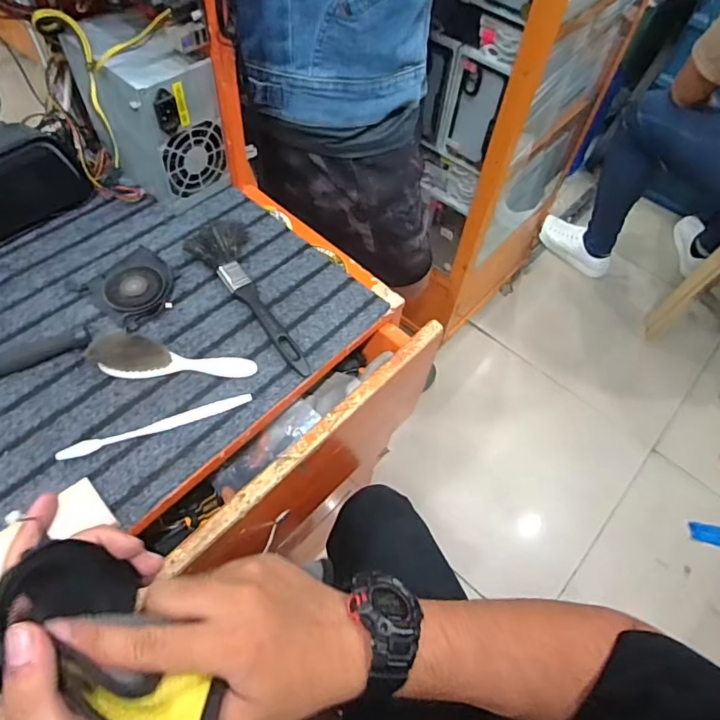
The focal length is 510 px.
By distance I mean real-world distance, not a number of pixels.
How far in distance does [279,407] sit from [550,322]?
1.270 meters

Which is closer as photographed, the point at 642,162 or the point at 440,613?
the point at 440,613

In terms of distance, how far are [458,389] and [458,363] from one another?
0.080m

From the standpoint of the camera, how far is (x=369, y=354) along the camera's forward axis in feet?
2.002

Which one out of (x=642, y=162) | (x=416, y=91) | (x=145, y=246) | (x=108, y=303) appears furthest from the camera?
(x=642, y=162)

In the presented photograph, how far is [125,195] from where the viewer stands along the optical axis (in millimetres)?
602

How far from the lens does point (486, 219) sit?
1.014 meters

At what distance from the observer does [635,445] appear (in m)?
1.331

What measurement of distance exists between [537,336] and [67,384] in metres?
1.335

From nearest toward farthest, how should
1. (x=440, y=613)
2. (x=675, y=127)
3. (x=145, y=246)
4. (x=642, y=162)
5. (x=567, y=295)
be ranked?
1. (x=440, y=613)
2. (x=145, y=246)
3. (x=675, y=127)
4. (x=642, y=162)
5. (x=567, y=295)

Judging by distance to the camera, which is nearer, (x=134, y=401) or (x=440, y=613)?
(x=440, y=613)

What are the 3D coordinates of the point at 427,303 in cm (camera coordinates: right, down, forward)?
(17.4, -14.4, 130.8)

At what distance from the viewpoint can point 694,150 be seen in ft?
3.977

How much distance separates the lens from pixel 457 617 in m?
0.337

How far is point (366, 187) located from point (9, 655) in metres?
0.637

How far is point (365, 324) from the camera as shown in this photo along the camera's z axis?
0.535 meters

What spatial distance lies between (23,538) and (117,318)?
285 mm

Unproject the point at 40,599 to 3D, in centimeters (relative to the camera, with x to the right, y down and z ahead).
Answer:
(-16.1, 12.1, 25.3)

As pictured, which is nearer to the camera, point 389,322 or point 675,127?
point 389,322

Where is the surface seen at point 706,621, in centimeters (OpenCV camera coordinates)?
(76.8, 58.0, 111.2)

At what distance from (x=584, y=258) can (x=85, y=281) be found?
1561 millimetres

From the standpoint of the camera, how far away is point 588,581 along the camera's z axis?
1.131 meters

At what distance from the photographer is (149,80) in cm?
47.9
